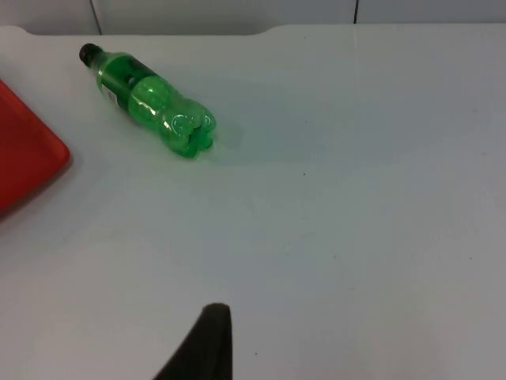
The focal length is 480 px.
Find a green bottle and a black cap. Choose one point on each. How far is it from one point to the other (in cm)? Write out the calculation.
Green bottle: pixel (183, 123), depth ≈ 52.2 cm
Black cap: pixel (88, 51), depth ≈ 63.6 cm
Offset across the image ≈ 17.9 cm
Depth offset = 63.6 − 52.2 = 11.4 cm
Total distance = √(offset across the image² + depth offset²) = √(17.9² + 11.4²) = 21.2 cm
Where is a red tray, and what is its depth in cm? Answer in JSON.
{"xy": [32, 152], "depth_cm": 57.0}
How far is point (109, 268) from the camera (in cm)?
46.4
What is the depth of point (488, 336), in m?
0.404
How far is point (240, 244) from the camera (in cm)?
47.5
